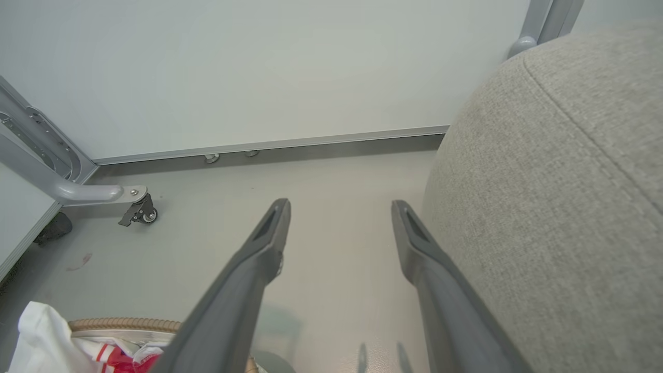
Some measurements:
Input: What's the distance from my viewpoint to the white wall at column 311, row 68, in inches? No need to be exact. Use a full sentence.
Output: The z-distance from the camera to the white wall at column 311, row 68 is 17 in.
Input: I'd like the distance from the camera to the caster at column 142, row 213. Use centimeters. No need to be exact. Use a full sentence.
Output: The range from the camera to the caster at column 142, row 213 is 53 cm.
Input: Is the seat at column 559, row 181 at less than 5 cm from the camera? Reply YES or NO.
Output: NO.
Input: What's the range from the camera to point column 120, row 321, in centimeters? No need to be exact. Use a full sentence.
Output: Seen from the camera, point column 120, row 321 lies at a depth of 27 cm.
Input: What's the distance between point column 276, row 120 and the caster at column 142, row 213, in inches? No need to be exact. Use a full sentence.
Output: Going straight from point column 276, row 120 to the caster at column 142, row 213 covers 14 in.
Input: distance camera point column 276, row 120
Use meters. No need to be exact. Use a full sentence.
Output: The distance between the lens and point column 276, row 120 is 0.52 m.
